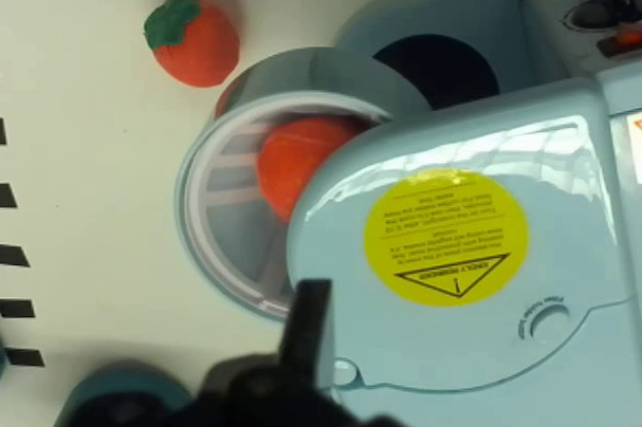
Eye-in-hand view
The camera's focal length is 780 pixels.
Which way, left or right, is the wrong direction to pan the camera to centre the button at pixel [636, 36]? left
If a printed copy of the photo were rotated by 180 degrees once, where would the button at pixel [636, 36] be, left or right? left
